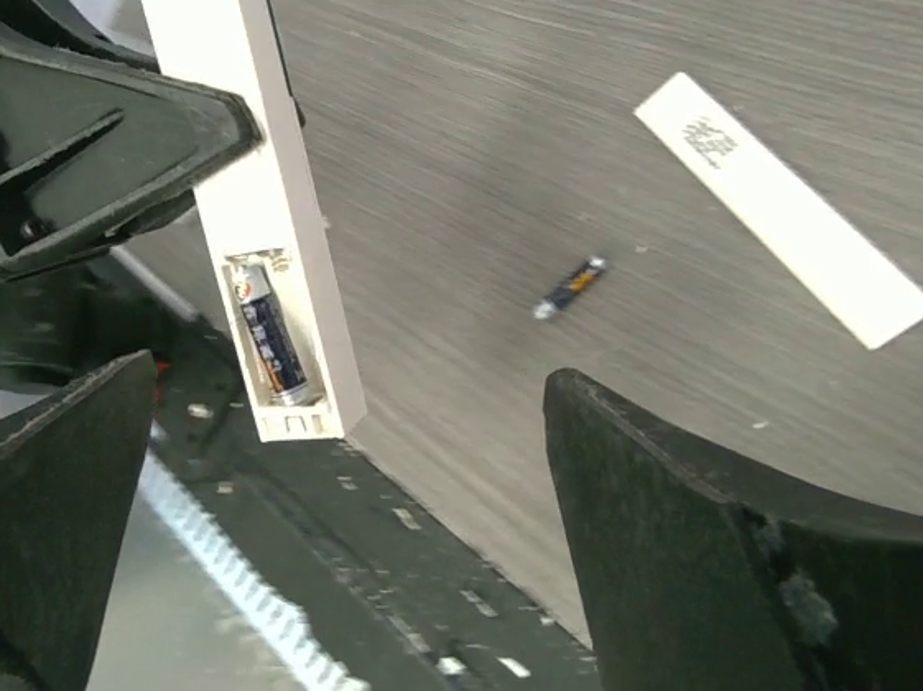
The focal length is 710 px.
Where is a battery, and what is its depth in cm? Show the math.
Location: (260, 308)
Opposite edges: (244, 266), (297, 405)
Size in the image = √((297 − 244)² + (405 − 266)²) = 149 px
Real size ≈ 4.4 cm
Depth = focal length × real size ÷ size in the image = 710 × 4.4 ÷ 149 = 21.0 cm
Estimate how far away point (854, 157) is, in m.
0.303
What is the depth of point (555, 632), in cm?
33.7
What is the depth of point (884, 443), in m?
0.282
